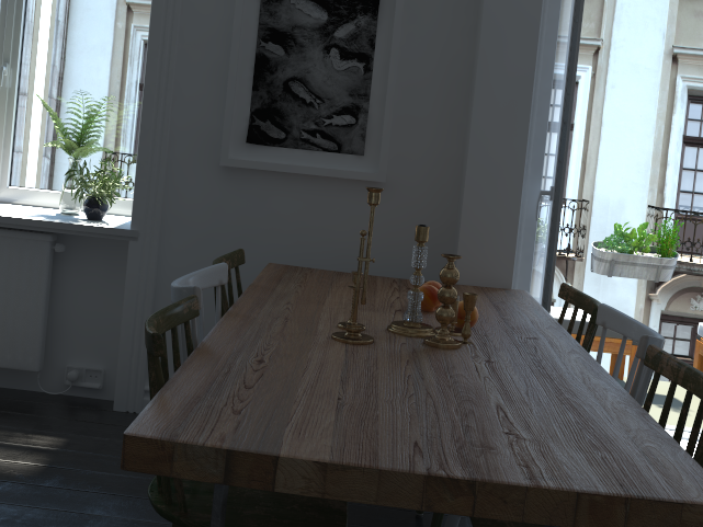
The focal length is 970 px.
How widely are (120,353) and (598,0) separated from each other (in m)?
9.56

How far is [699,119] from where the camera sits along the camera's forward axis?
12215 millimetres

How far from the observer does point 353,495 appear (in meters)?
1.64

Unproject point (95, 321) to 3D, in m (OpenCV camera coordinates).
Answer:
(-1.11, 0.25, 4.20)

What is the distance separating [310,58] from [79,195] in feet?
3.93

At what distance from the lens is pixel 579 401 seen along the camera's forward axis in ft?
7.22

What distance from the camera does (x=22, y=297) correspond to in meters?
4.10

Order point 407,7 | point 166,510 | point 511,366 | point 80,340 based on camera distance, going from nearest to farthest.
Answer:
point 166,510, point 511,366, point 407,7, point 80,340

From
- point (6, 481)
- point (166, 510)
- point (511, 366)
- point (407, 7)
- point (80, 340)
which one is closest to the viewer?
point (166, 510)

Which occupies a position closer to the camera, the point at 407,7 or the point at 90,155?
the point at 407,7

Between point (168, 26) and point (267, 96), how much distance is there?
0.50 meters

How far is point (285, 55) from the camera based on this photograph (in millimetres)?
3921

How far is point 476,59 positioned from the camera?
12.4 feet

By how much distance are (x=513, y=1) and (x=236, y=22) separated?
112cm

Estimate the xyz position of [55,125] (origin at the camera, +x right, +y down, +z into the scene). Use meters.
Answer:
(-1.34, -0.62, 4.29)

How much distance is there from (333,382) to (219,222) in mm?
1999

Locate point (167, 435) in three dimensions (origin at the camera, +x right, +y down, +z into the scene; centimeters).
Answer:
(-31, 29, 166)

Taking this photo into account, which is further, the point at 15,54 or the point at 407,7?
the point at 15,54

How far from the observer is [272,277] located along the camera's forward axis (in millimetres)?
3470

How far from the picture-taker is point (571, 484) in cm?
165

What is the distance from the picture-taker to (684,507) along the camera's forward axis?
1.63m

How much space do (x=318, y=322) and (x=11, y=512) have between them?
3.75 ft
